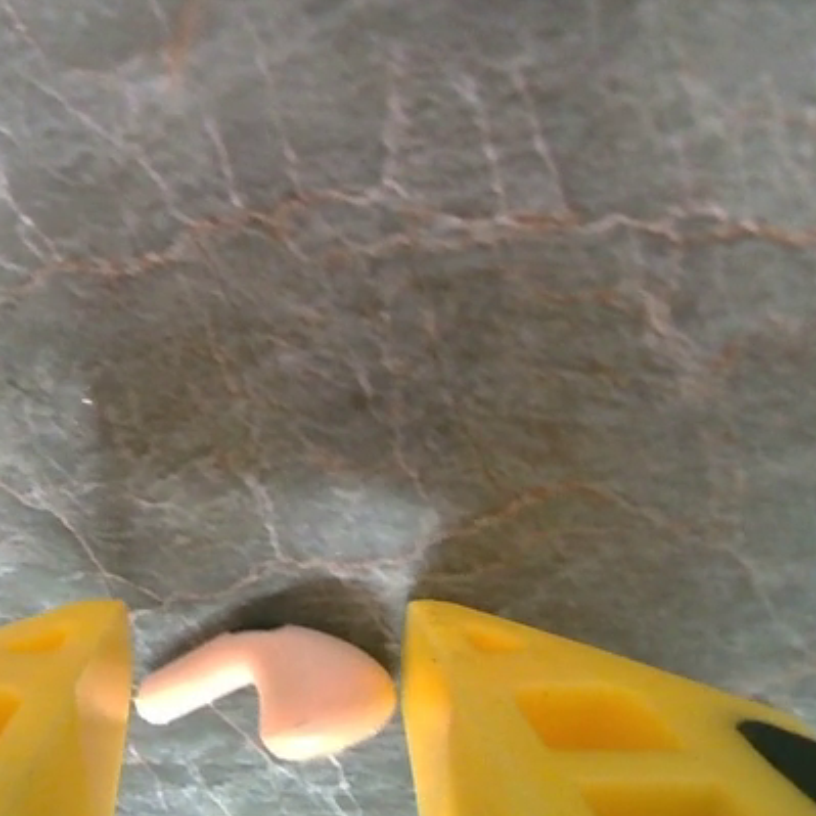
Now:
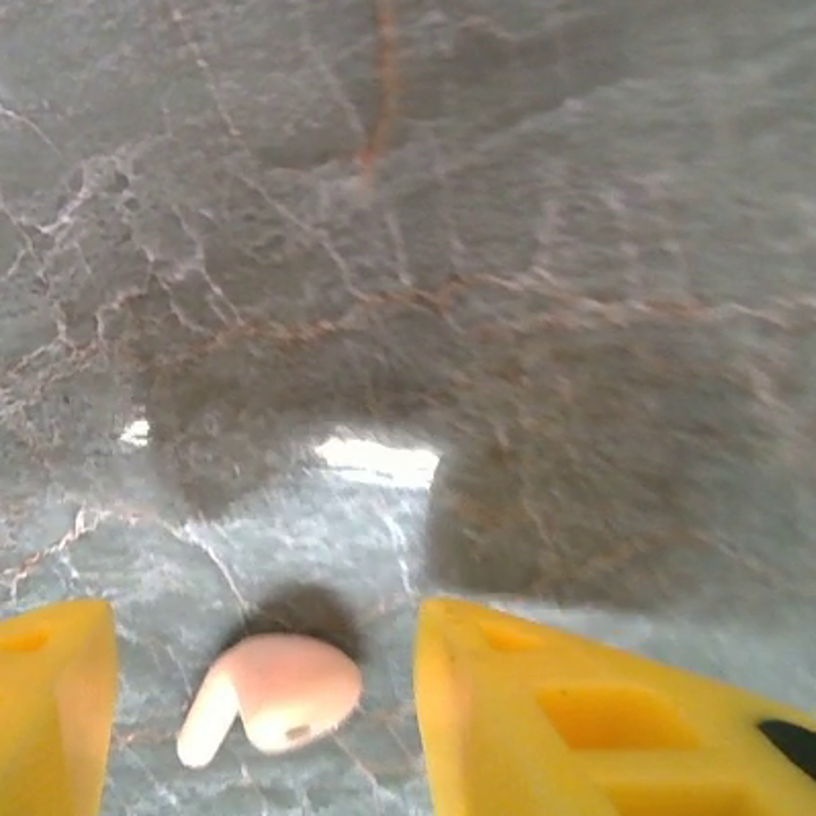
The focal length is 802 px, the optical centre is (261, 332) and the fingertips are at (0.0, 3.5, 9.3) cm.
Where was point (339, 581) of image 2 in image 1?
[204, 548]
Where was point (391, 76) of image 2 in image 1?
out of view
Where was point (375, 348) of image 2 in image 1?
[210, 282]
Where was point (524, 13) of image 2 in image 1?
out of view
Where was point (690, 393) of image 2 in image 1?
[573, 324]
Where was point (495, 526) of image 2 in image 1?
[367, 483]
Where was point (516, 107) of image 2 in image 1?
out of view
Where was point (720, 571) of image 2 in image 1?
[619, 527]
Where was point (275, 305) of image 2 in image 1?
[93, 236]
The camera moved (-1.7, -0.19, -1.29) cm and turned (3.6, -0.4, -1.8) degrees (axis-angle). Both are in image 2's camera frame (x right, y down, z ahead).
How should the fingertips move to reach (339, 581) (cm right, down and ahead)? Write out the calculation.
Match in image 1: (204, 548)
Lens distortion: small
Corrected for the turn = (204, 548) rotated by (-3.6, 0.4, 1.8) degrees = (201, 601)
Disparity in x = 201 - 339 = -138 px
Pixels from centre = 201 - 261 = -60 px
Depth = (focal length * move right - pixels from centre * move ahead) / disparity = (802 * (-1.7) - (-60) * (-1.29)) / (-138) = (-1363.4 - 77.4) / (-138) = -1440.8 / (-138) = 10.4 cm
Right of the camera = (x - centre x) * depth / focal length = (339 - 261) * 10.4 / 802 = 1.0 cm
Down from the camera = (y - centre y) * depth / focal length = (581 - 332) * 10.4 / 802 = 3.2 cm
From the fingertips = (right, down, depth) - fingertips = (1.0, 3.2, 10.4) - (0.0, 3.5, 9.3) = (1.0, -0.3, 1.1) cm
Between the fingers? maybe
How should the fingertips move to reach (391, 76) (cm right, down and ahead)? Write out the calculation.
Match in image 1: out of view, so can't triangulate
Estimated depth ≈ 7.8 cm
Right of the camera = (x - centre x) * depth / focal length = (391 - 261) * 7.8 / 802 = 1.3 cm
Down from the camera = (y - centre y) * depth / focal length = (76 - 332) * 7.8 / 802 = -2.5 cm
From the fingertips = (right, down, depth) - fingertips = (1.3, -2.5, 7.8) - (0.0, 3.5, 9.3) = (1.3, -6.0, -1.5) cm
Between the fingers? no
